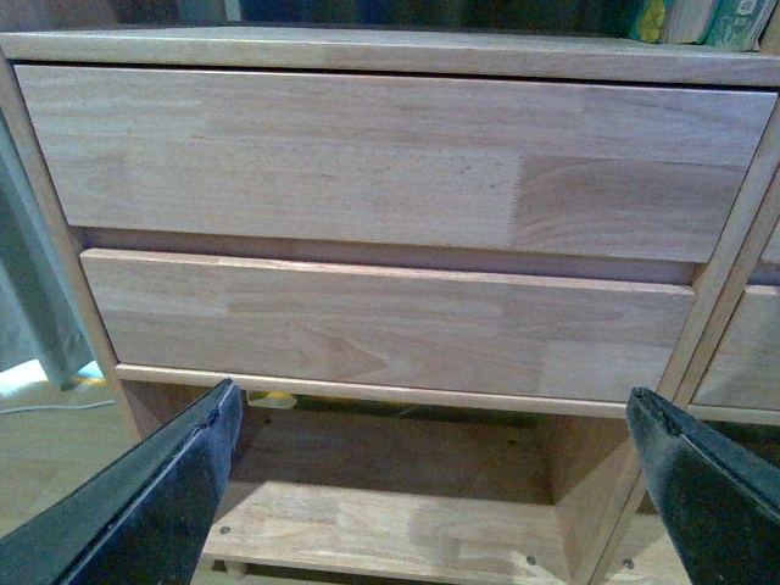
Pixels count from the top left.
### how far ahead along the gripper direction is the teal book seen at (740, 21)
33.8 centimeters.

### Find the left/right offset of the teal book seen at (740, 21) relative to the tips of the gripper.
25.3 centimeters to the right.

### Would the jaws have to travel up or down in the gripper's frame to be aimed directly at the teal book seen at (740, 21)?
Up.

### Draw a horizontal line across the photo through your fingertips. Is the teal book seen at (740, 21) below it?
No.

